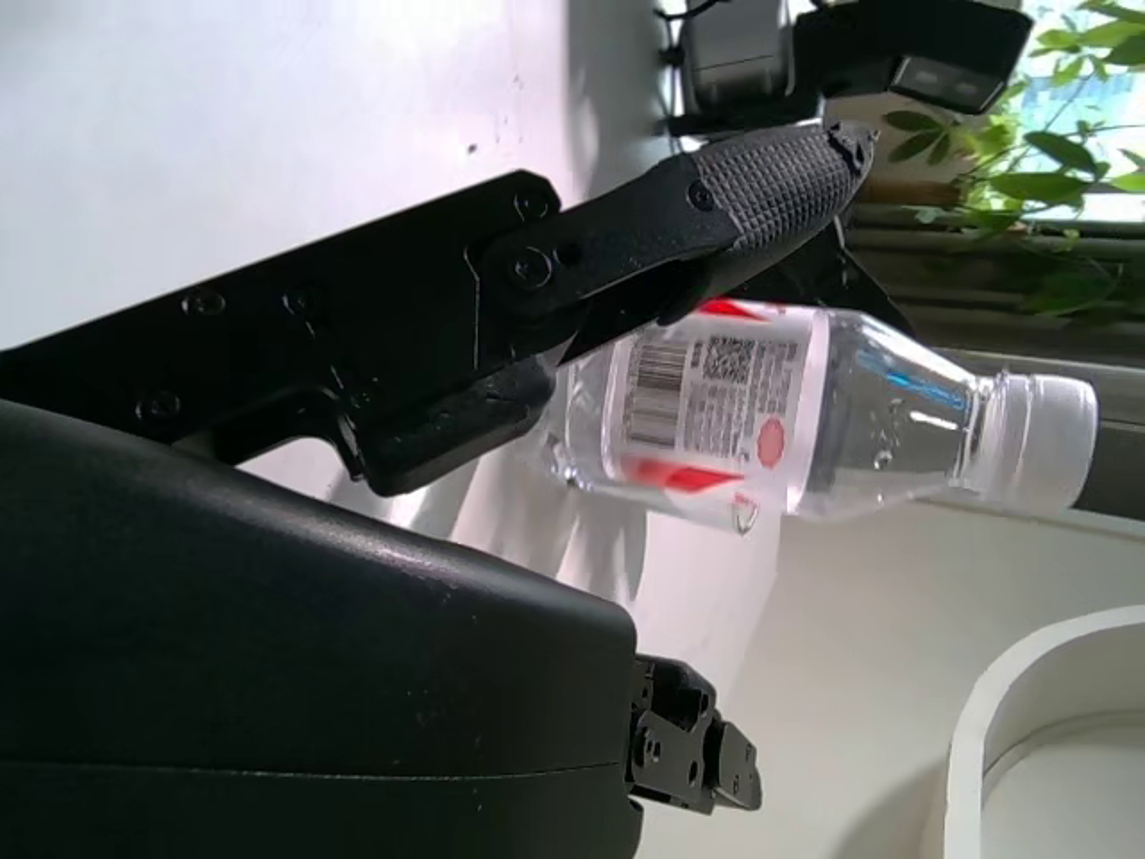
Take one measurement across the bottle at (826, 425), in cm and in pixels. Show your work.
Physical size ≈ 4.9 cm
Opposite edges: (817, 519), (837, 311)
Size in the image = √((837 - 817)² + (519 - 311)²) = 209 px
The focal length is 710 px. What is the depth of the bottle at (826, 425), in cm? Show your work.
Depth = focal length × physical size / size in the image = 710 × 4.9 / 209 = 16.6 cm
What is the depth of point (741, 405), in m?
0.160
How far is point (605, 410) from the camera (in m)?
0.177
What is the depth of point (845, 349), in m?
0.157
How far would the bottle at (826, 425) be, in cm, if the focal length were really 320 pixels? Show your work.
Depth = focal length × physical size / size in the image = 320 × 4.9 / 209 = 7.5 cm
